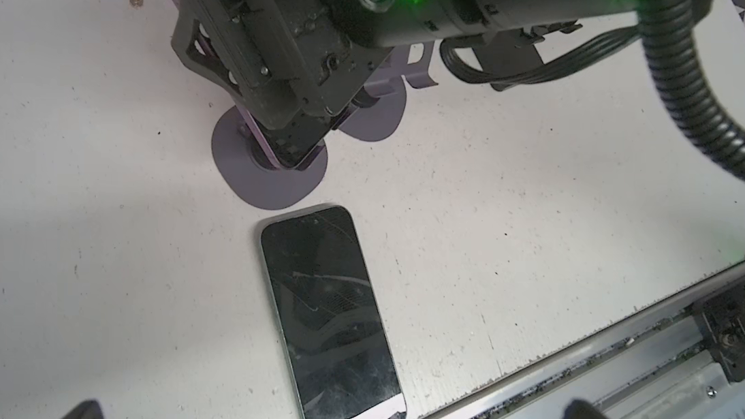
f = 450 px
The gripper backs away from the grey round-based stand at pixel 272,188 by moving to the right.
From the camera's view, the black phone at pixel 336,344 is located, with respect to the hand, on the right.
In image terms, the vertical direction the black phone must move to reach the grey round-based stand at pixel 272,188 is up.
